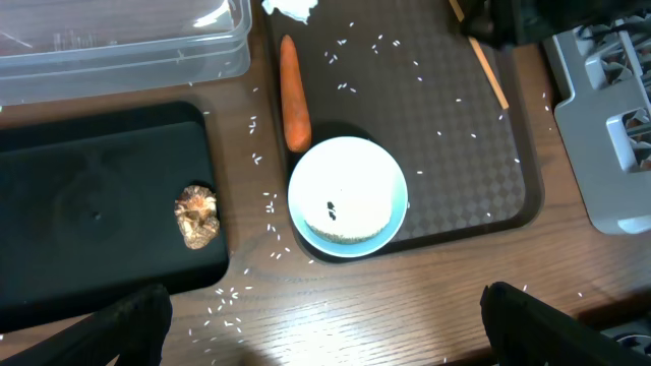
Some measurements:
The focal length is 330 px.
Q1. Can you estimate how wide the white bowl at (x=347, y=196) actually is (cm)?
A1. 12.0 centimeters

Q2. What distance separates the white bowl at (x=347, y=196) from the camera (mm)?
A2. 362 millimeters

